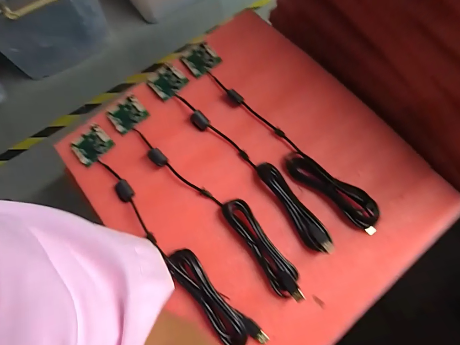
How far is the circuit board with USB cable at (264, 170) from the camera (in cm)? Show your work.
Opposite edges: (163, 69), (331, 250)
Actual size ≈ 38.7 cm
Size in pixels = √((331 - 163)² + (250 - 69)²) = 247 px
Focal length ≈ 280 px
Distance = focal length × actual size / size in pixels = 280 × 38.7 / 247 = 43.9 cm
